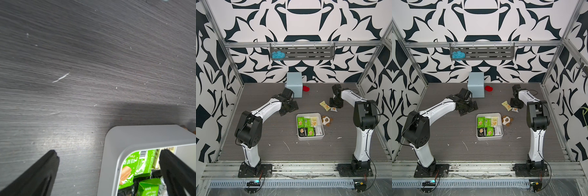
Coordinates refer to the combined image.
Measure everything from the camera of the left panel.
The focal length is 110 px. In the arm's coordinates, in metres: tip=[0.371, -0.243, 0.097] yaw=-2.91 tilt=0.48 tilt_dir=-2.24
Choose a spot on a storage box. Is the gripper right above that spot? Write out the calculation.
Storage box: pixel (142, 135)
Going straight down, the gripper lands at: (85, 121)
Error right in the picture: about 0.079 m
Error up in the picture: about -0.021 m
Picture right, in the arm's axes = (cos(yaw), sin(yaw)) = (cos(-2.91), sin(-2.91)) = (-0.973, -0.230)
Picture up, in the arm's axes = (-sin(yaw), cos(yaw)) = (0.230, -0.973)
Move = error right * picture right + error up * picture up = 0.079 * (-0.973, -0.230) + (-0.021) * (0.230, -0.973) = (-0.082, 0.002) m
Target = tip + move = (0.371, -0.243) + (-0.082, 0.002) = (0.289, -0.241) m
Distance to move = sqrt((-0.082)^2 + 0.002^2) = 0.082 m
Lined up (within 0.02 m)? 0.082 >= 0.02, so no
